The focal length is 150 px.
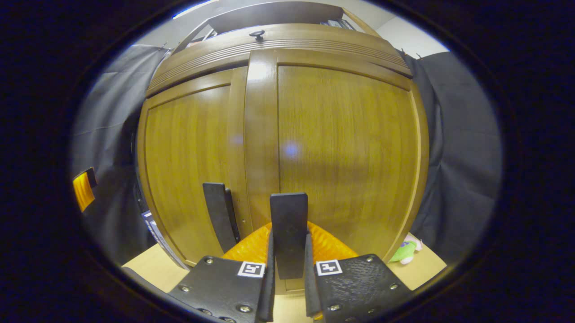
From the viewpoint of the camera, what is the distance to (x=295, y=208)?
0.11 meters

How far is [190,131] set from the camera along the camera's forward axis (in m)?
0.17

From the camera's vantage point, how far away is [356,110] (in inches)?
5.73

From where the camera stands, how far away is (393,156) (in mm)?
154

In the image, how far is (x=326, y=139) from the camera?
152mm

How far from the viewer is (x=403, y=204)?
0.17 meters

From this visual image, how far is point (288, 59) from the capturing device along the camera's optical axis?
0.13 m

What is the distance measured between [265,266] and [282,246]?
1.92 inches

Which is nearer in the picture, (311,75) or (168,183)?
(311,75)

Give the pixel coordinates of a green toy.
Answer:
[406,251]

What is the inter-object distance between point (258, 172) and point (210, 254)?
260 mm

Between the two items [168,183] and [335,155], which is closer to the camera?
[335,155]

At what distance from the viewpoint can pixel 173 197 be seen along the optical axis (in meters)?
0.20

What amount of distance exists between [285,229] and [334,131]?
12.3 cm

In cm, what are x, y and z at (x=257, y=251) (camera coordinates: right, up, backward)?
(-2.2, -7.0, -8.4)

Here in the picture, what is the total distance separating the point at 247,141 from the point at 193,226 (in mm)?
218

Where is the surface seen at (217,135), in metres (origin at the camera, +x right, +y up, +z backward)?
(-0.097, 0.046, -0.176)

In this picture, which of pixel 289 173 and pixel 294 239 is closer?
pixel 294 239
